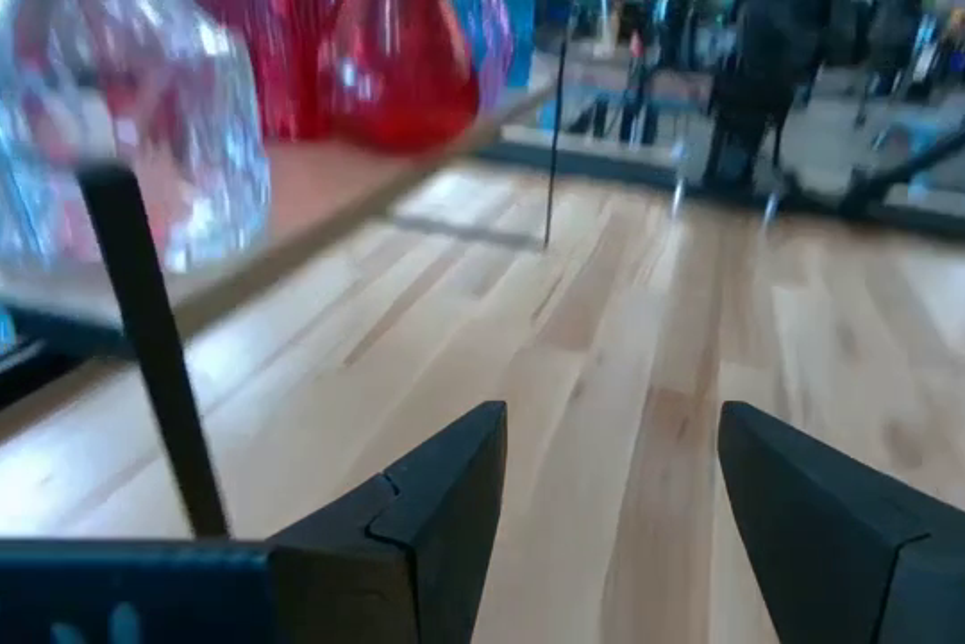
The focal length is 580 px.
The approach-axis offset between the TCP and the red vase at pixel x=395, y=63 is 148 millimetres.
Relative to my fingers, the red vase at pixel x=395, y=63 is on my left.
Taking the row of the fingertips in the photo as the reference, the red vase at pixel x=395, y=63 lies above it.
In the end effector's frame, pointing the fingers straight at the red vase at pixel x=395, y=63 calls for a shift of 78 millimetres to the left and 75 millimetres up.
